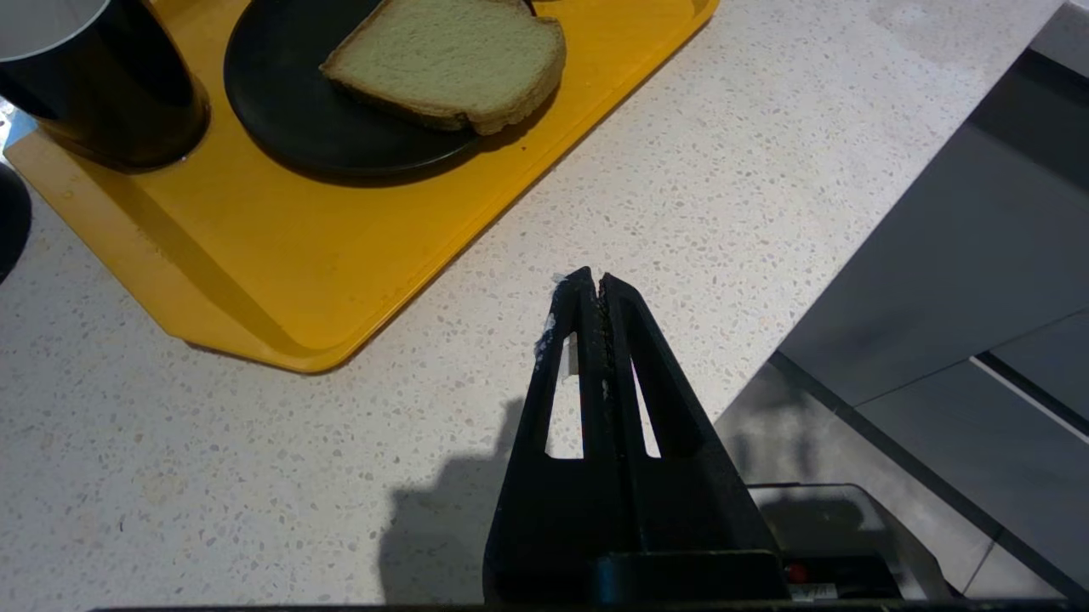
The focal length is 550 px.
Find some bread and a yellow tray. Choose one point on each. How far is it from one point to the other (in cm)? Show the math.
Bread: at (452, 60), depth ≈ 34.5 cm
Yellow tray: at (270, 260), depth ≈ 32.4 cm
Difference across the image ≈ 16.4 cm
Depth difference = 34.5 - 32.4 = 2.1 cm
Total distance = √(difference across the image² + depth difference²) = √(16.4² + 2.1²) = 16.5 cm
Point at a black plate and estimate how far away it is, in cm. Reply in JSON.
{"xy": [330, 137], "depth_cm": 33.8}
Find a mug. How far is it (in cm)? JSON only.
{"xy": [96, 75], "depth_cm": 28.7}
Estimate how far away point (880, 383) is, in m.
0.897
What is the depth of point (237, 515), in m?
0.270
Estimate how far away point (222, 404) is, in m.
0.292
